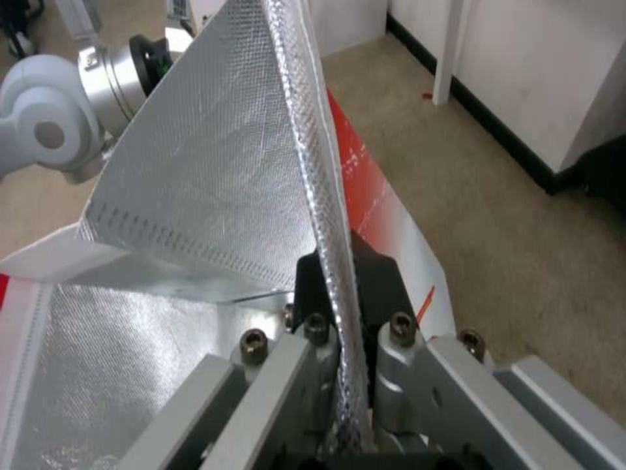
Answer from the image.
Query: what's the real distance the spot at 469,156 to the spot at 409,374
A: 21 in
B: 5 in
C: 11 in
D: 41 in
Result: D
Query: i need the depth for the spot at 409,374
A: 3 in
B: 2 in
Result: A
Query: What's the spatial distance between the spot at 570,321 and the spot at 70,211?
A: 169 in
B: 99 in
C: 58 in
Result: C
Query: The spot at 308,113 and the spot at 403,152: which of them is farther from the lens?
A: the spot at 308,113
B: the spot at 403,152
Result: B
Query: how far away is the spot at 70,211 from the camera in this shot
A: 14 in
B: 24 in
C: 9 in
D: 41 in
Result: D
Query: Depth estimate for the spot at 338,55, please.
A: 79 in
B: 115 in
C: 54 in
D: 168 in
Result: C
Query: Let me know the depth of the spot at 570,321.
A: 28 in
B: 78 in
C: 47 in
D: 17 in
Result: A
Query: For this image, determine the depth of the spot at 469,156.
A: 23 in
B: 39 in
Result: B
